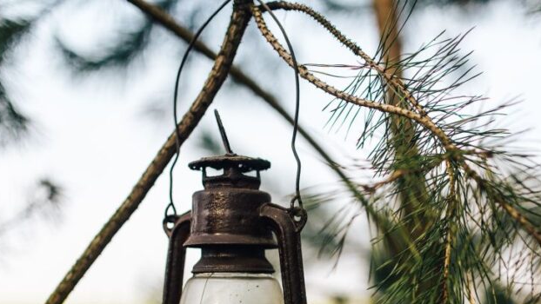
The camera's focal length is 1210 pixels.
how long is the lantern top cap at pixel 230,163 actually, not in the image
A rough figure will do.
End to end, the lantern top cap at pixel 230,163 spans about 6 centimetres.

